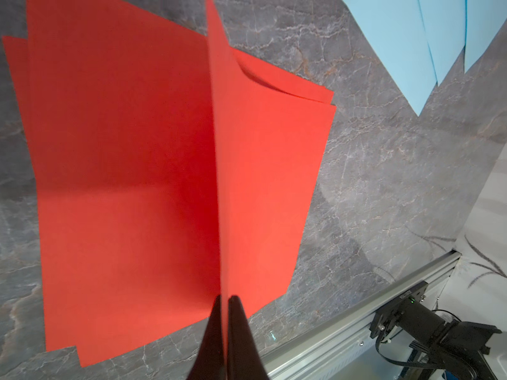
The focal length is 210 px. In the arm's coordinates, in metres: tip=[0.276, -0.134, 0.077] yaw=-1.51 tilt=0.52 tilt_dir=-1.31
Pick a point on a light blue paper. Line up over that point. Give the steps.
Light blue paper: pixel (444, 13)
Going straight down, the gripper lands at: (177, 231)
Error right in the image ~ 0.283 m
Error up in the image ~ 0.157 m
Image right, in the arm's axes = (cos(yaw), sin(yaw)) = (cos(-1.51), sin(-1.51)) = (0.061, -0.998)
Image up, in the arm's axes = (-sin(yaw), cos(yaw)) = (0.998, 0.061)
Move = error right * image right + error up * image up = 0.283 * (0.061, -0.998) + 0.157 * (0.998, 0.061) = (0.174, -0.273) m
Target = tip + move = (0.276, -0.134) + (0.174, -0.273) = (0.450, -0.407) m
Length of the move = sqrt(0.174**2 + (-0.273)**2) = 0.324 m
Lined up before moving (within 0.02 m)? 0.324 >= 0.02, so no
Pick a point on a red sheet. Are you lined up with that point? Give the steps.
Red sheet: pixel (121, 112)
Going straight down, the gripper lands at: (177, 231)
Error right in the image ~ -0.024 m
Error up in the image ~ 0.077 m
Image right, in the arm's axes = (cos(yaw), sin(yaw)) = (cos(-1.51), sin(-1.51)) = (0.061, -0.998)
Image up, in the arm's axes = (-sin(yaw), cos(yaw)) = (0.998, 0.061)
Move = error right * image right + error up * image up = -0.024 * (0.061, -0.998) + 0.077 * (0.998, 0.061) = (0.075, 0.029) m
Target = tip + move = (0.276, -0.134) + (0.075, 0.029) = (0.351, -0.105) m
Length of the move = sqrt(0.075**2 + 0.029**2) = 0.080 m
Lined up (within 0.02 m)? 0.080 >= 0.02, so no
